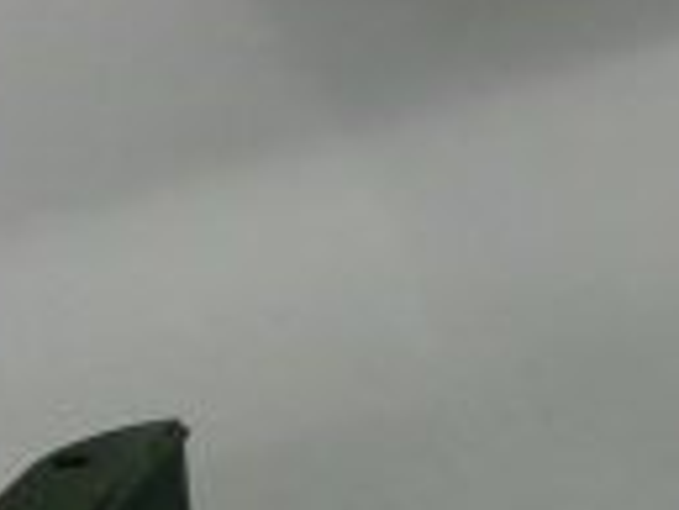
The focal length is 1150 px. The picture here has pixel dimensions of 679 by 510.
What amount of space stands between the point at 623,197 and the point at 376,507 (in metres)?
0.062

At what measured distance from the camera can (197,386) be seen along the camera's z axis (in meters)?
0.144

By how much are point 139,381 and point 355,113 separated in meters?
0.057

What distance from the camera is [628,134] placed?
6.82 inches

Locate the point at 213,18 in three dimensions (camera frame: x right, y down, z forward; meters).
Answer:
(-0.019, -0.038, 0.197)

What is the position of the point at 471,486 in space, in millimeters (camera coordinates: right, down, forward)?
(15, 27, 131)

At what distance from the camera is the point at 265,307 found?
153 millimetres

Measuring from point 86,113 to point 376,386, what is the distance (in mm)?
68

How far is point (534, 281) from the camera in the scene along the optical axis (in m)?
0.153

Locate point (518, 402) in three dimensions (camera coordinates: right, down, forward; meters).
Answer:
(0.022, 0.018, 0.139)

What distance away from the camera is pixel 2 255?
0.532ft

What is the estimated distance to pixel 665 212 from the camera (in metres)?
0.161

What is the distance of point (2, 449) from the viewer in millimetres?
140

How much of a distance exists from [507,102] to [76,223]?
0.216 ft

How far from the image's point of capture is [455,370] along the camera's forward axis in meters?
0.144

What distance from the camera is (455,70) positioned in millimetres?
185

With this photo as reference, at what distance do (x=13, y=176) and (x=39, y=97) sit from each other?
1.7cm

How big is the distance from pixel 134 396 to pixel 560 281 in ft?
0.187
